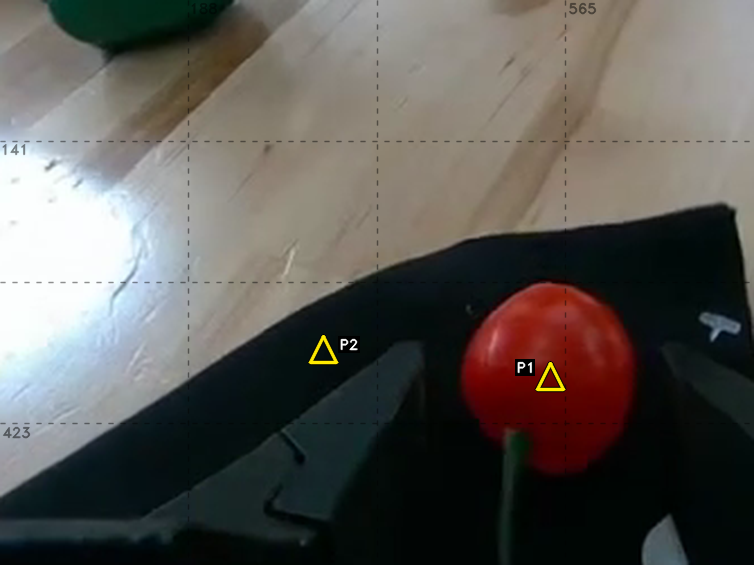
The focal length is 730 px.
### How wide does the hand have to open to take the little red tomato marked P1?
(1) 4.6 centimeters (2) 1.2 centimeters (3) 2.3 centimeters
3

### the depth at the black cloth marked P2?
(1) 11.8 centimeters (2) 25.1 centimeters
1

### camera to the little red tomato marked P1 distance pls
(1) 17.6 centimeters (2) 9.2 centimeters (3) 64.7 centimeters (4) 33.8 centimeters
2

